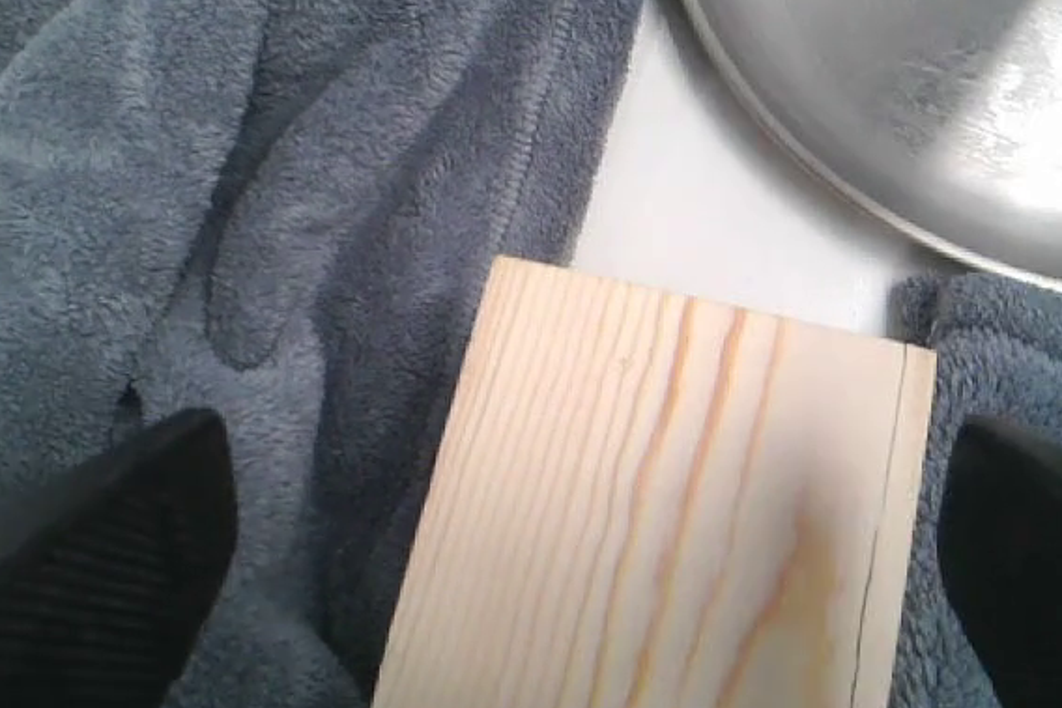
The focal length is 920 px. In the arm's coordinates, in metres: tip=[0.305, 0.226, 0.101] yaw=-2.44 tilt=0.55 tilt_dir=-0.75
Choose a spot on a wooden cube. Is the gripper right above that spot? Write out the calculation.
Wooden cube: at (670, 529)
Spot straight below the gripper: (596, 509)
Gap right in the image: about 0.013 m
Gap up in the image: about -0.003 m
Image right, in the arm's axes = (cos(yaw), sin(yaw)) = (cos(-2.44), sin(-2.44)) = (-0.764, -0.645)
Image up, in the arm's axes = (-sin(yaw), cos(yaw)) = (0.645, -0.764)
Move = gap right * image right + gap up * image up = 0.013 * (-0.764, -0.645) + (-0.003) * (0.645, -0.764) = (-0.012, -0.006) m
Target = tip + move = (0.305, 0.226) + (-0.012, -0.006) = (0.293, 0.220) m
Length of the move = sqrt((-0.012)^2 + (-0.006)^2) = 0.013 m
Lined up (within 0.02 m)? 0.013 < 0.02, so yes
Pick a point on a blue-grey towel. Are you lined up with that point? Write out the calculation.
Blue-grey towel: at (356, 139)
Spot straight below the gripper: (596, 509)
Gap right in the image: about -0.063 m
Gap up in the image: about 0.086 m
Image right, in the arm's axes = (cos(yaw), sin(yaw)) = (cos(-2.44), sin(-2.44)) = (-0.764, -0.645)
Image up, in the arm's axes = (-sin(yaw), cos(yaw)) = (0.645, -0.764)
Move = gap right * image right + gap up * image up = -0.063 * (-0.764, -0.645) + 0.086 * (0.645, -0.764) = (0.104, -0.025) m
Target = tip + move = (0.305, 0.226) + (0.104, -0.025) = (0.409, 0.201) m
Length of the move = sqrt(0.104^2 + (-0.025)^2) = 0.107 m
Lined up (within 0.02 m)? 0.107 >= 0.02, so no
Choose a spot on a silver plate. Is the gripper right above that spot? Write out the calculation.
Silver plate: at (933, 47)
Spot straight below the gripper: (596, 509)
Gap right in the image: about 0.090 m
Gap up in the image: about 0.122 m
Image right, in the arm's axes = (cos(yaw), sin(yaw)) = (cos(-2.44), sin(-2.44)) = (-0.764, -0.645)
Image up, in the arm's axes = (-sin(yaw), cos(yaw)) = (0.645, -0.764)
Move = gap right * image right + gap up * image up = 0.090 * (-0.764, -0.645) + 0.122 * (0.645, -0.764) = (0.010, -0.151) m
Target = tip + move = (0.305, 0.226) + (0.010, -0.151) = (0.315, 0.075) m
Length of the move = sqrt(0.010^2 + (-0.151)^2) = 0.151 m
Lined up (within 0.02 m)? 0.151 >= 0.02, so no
